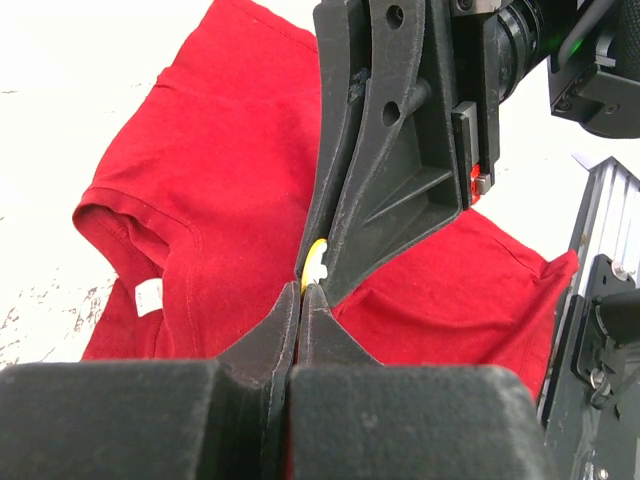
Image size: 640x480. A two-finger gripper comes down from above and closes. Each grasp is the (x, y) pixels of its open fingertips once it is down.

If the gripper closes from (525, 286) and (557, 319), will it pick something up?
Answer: Yes

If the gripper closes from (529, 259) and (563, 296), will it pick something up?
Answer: Yes

